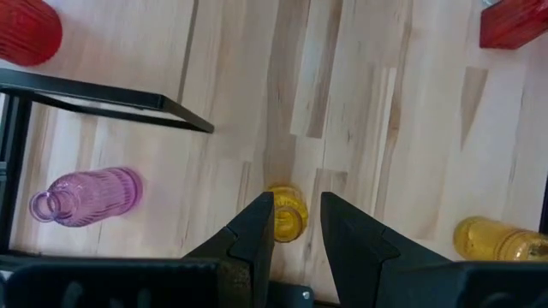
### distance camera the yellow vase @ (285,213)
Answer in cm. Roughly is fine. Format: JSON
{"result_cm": 28}

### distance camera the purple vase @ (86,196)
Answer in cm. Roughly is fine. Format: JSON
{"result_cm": 29}

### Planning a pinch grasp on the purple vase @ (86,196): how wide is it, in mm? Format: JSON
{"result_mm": 59}

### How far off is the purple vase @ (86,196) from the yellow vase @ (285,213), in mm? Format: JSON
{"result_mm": 211}

